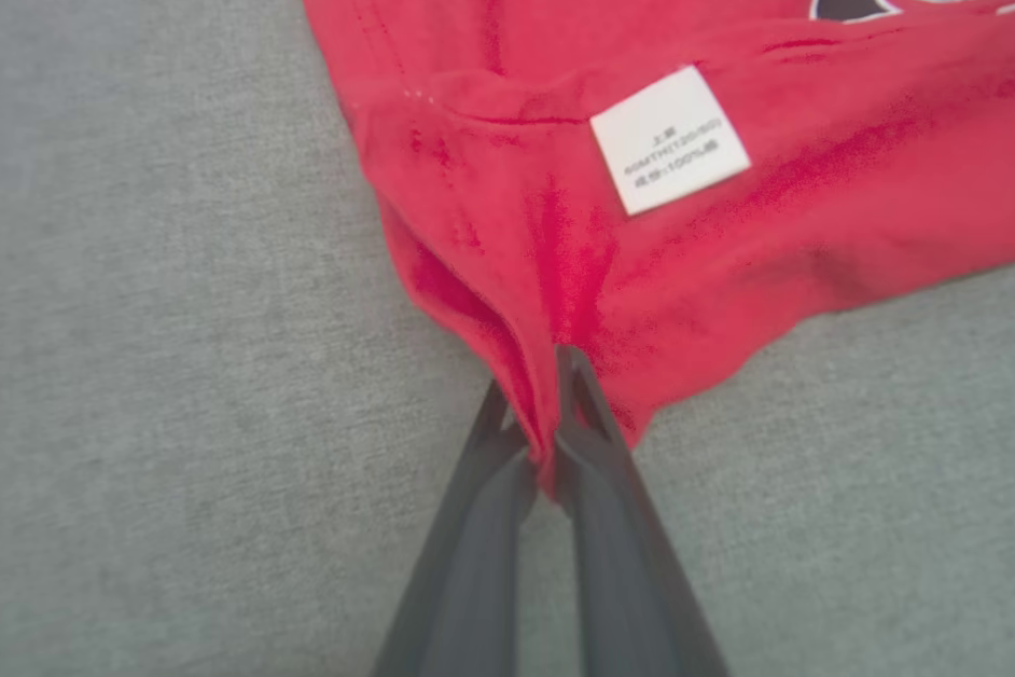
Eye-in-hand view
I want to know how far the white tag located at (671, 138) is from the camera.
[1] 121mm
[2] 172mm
[1] 121mm

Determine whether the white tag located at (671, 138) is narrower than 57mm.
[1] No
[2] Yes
[2] Yes

